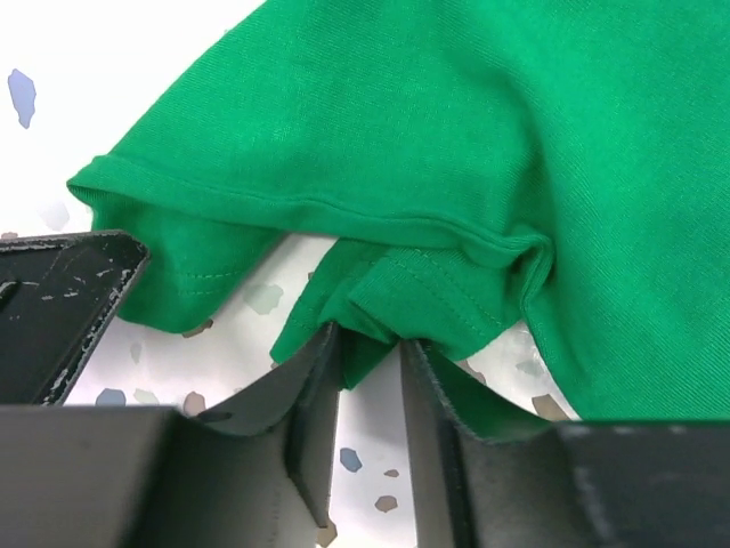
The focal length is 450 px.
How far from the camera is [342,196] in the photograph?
0.124 meters

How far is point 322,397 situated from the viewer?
0.097 meters

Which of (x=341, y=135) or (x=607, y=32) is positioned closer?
(x=607, y=32)

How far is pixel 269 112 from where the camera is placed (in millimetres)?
123

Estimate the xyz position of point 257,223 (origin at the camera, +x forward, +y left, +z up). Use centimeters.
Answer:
(13.1, 3.4, 1.7)

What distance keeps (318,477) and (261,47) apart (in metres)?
0.108

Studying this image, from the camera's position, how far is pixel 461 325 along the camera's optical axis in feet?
0.418

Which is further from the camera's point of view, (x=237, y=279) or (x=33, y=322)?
(x=237, y=279)

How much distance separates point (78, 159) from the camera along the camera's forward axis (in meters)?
0.169

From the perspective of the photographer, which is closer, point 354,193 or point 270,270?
point 354,193

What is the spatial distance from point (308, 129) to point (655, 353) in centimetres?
10.4

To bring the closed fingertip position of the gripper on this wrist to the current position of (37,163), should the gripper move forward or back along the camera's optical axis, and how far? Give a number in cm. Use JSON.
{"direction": "forward", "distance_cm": 2.3}

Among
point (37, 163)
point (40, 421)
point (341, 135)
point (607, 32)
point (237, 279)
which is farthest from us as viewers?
point (37, 163)

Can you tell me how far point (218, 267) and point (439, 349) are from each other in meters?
0.074

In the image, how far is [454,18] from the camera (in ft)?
0.356

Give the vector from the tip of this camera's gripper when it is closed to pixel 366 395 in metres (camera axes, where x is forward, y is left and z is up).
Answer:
(0.008, 0.001, -0.022)

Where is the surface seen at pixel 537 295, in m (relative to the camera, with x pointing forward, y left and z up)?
(0.120, -0.044, -0.004)

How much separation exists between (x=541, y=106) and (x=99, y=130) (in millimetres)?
155

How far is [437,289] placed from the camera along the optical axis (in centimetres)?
12.3

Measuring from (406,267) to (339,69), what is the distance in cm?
5.6

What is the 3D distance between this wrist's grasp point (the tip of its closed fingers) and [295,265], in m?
0.035

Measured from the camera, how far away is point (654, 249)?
10.2cm

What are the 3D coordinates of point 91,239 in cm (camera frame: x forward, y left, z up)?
(12.7, 8.1, 1.2)

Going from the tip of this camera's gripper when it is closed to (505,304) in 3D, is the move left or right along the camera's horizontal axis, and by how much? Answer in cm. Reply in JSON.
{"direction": "right", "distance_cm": 3.9}

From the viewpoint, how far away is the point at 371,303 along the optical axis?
12.5cm

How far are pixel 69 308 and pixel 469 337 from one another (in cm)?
10.9

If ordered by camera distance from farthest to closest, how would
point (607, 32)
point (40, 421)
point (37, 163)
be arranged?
1. point (37, 163)
2. point (607, 32)
3. point (40, 421)
